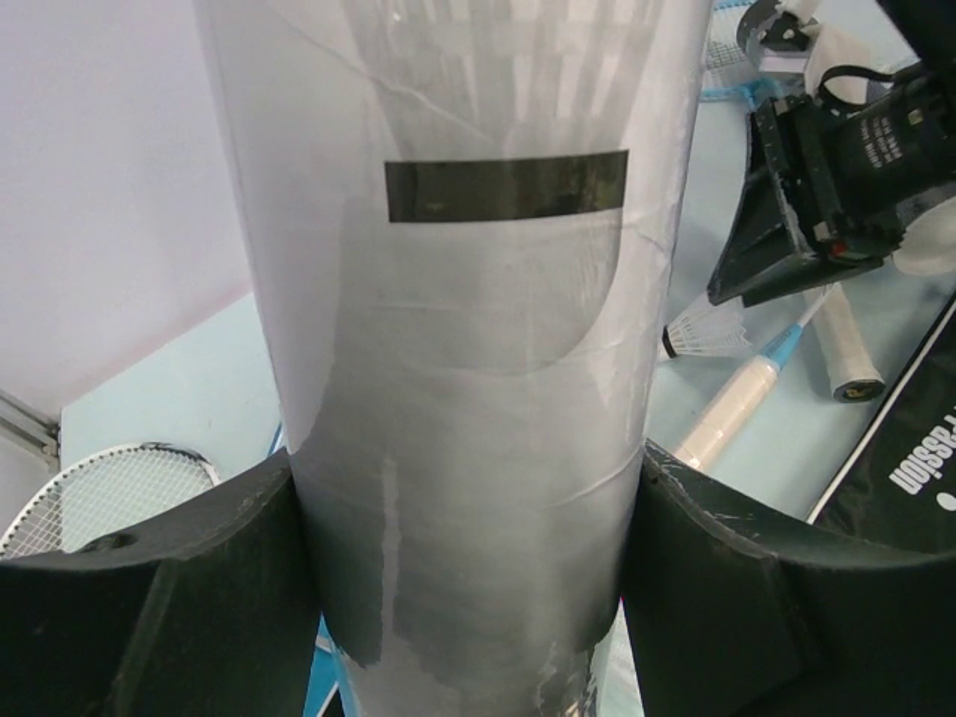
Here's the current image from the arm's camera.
**Starting from the centre of the picture, which direction leads away from the shuttlecock located at (x=708, y=329), right or left?
A) right
B) left**
B)

**If I push the black cover located at (x=891, y=496) from its left side, will it move away from the centre or toward the centre of the photo?
A) toward the centre
B) away from the centre**
B)

